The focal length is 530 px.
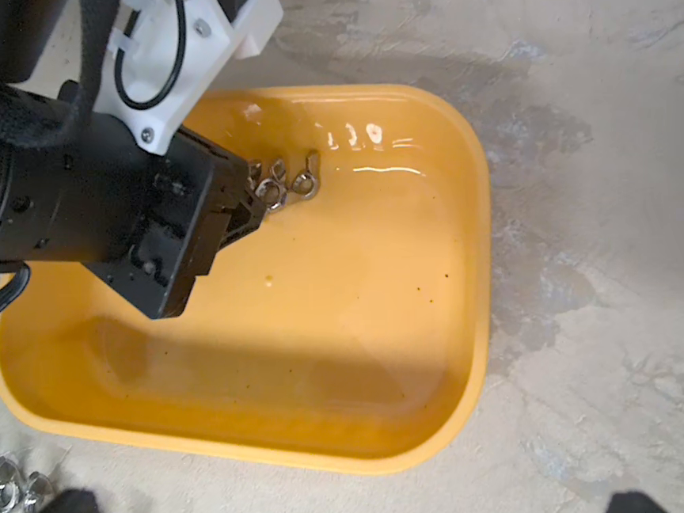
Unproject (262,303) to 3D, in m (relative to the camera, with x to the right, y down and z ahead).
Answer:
(-0.047, 0.025, 0.318)

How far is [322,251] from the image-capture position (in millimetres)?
317

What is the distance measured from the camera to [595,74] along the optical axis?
0.306 metres

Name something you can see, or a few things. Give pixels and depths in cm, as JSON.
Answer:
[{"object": "yellow storage box", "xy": [256, 401], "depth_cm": 30.5}]

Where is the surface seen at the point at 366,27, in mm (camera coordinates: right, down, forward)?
(16, -143, 349)

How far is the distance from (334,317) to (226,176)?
120 mm

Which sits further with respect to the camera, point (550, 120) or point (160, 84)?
point (550, 120)

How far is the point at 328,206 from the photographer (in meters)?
0.323

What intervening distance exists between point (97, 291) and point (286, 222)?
12.5cm

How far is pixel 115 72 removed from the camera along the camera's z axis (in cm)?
19.1

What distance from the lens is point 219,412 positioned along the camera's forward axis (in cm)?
30.7

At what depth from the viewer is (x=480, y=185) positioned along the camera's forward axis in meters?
0.237

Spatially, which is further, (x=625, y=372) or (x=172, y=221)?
(x=625, y=372)

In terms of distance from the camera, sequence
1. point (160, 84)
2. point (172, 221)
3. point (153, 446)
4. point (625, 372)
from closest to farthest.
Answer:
point (160, 84) → point (172, 221) → point (153, 446) → point (625, 372)

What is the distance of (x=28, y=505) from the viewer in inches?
12.65

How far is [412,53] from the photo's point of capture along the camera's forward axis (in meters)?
0.336

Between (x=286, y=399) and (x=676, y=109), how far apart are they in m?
0.264

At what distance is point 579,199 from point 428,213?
0.272 ft
